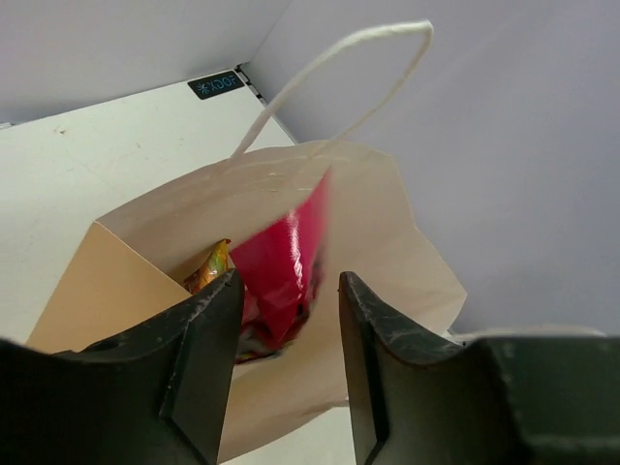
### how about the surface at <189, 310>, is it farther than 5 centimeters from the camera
Yes.

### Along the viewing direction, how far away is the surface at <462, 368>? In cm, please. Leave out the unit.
4.2

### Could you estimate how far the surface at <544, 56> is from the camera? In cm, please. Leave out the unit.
48.1

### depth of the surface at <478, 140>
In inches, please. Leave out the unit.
22.3

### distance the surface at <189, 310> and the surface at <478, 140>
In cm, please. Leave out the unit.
57.5

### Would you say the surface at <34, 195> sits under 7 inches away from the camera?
No.

